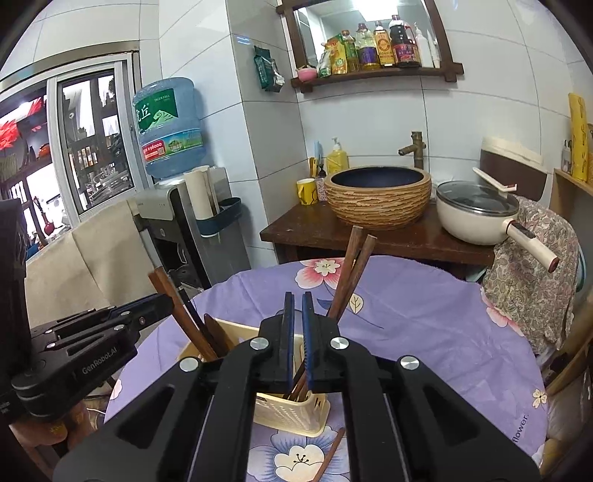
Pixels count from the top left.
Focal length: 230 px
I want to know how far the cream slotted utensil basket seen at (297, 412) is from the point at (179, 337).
0.35 meters.
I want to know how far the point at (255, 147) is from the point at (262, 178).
0.12 meters.
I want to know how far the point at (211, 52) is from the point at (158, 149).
0.44 meters.
